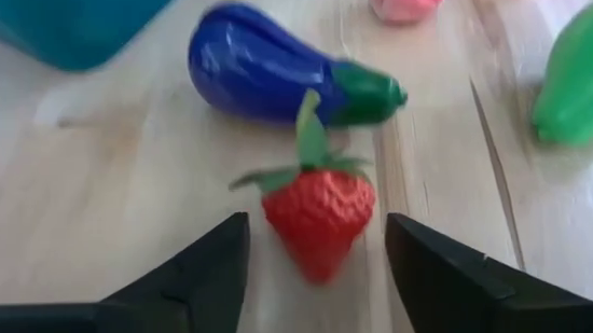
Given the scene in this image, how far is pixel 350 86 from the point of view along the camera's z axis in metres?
0.112

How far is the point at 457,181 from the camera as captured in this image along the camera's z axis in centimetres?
12.6

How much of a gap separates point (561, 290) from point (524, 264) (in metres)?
0.058

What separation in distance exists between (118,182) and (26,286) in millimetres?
41

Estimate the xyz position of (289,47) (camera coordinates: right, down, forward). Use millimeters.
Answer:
(-2, -39, 114)

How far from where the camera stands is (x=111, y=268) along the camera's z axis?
0.358 feet

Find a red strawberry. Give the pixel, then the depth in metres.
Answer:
(318, 214), 0.097 metres

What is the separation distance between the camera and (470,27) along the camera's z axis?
0.527 ft

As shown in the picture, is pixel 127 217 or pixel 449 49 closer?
pixel 127 217

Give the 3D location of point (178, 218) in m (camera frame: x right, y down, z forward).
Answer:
(-0.040, 0.017, 0.117)

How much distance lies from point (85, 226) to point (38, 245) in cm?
1.5

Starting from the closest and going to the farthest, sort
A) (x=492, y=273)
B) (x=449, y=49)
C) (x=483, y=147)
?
1. (x=492, y=273)
2. (x=483, y=147)
3. (x=449, y=49)

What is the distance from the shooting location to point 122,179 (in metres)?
0.123

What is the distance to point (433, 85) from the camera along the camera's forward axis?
5.71 inches

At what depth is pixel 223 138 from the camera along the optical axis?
0.131 m

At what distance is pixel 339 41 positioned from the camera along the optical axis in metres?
0.155

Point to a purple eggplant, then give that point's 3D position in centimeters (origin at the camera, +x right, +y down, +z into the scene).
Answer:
(263, 74), at (-1.0, -2.9, 11.2)

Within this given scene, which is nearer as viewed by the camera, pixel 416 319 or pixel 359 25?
pixel 416 319

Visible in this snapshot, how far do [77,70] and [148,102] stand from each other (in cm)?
3.4
